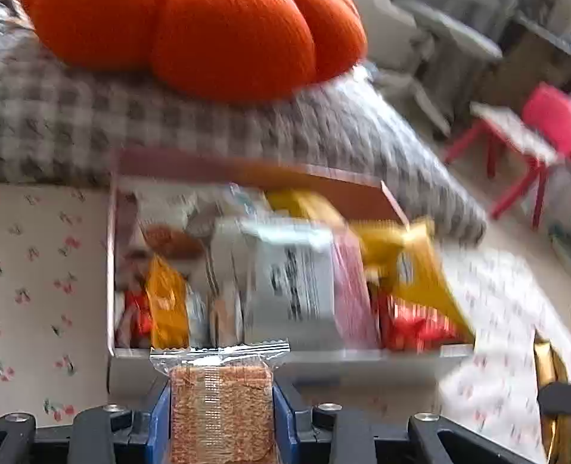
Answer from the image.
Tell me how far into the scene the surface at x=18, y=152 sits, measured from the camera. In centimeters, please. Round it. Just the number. 30
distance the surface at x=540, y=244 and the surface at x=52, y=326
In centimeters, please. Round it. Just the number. 164
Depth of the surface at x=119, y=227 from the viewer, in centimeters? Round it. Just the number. 28
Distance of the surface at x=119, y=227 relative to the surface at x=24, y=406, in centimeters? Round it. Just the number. 13
